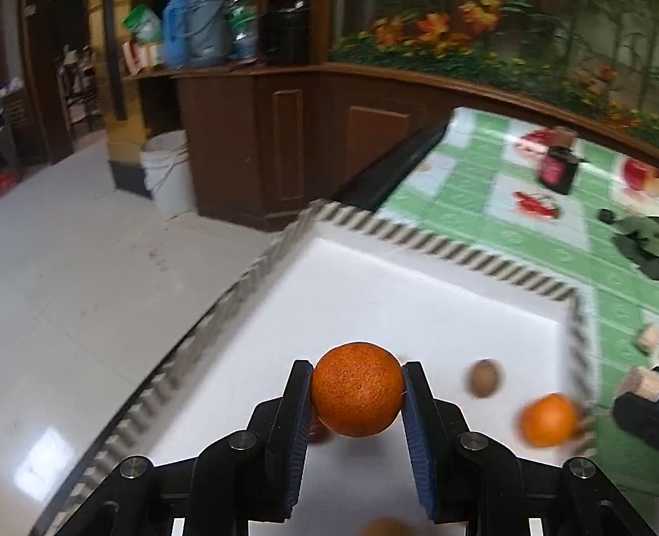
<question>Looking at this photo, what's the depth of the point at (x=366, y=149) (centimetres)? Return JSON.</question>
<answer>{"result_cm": 137.4}</answer>
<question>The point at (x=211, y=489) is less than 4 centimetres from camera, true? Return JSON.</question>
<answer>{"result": false}</answer>
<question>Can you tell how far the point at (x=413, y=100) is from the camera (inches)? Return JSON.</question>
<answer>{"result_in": 46.2}</answer>
